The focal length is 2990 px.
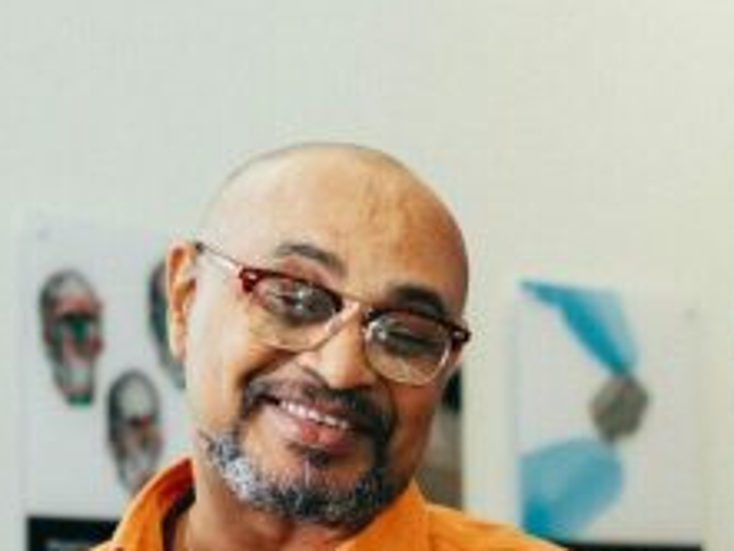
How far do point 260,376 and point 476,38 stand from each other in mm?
2771

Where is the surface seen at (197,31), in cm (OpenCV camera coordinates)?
(-27, -39, 474)

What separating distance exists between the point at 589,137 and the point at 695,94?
0.34 metres

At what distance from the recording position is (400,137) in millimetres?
5022

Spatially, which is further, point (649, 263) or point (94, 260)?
point (649, 263)

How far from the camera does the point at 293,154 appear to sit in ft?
8.47

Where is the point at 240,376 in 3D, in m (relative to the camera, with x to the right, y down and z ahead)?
(-0.11, 0.08, 2.52)

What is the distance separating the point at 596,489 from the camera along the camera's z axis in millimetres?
5333

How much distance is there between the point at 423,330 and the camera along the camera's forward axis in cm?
252

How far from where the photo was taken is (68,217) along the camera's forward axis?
4.47 m

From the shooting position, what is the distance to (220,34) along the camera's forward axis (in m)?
4.77

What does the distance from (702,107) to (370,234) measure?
127 inches

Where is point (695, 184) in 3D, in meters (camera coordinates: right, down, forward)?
(0.60, -0.17, 5.64)

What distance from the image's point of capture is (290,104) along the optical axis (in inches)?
191

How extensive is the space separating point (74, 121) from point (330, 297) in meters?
2.07

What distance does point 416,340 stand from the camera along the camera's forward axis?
252 centimetres

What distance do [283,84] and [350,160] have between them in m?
2.28

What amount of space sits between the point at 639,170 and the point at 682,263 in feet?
0.67

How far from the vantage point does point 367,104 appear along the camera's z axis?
4970 millimetres
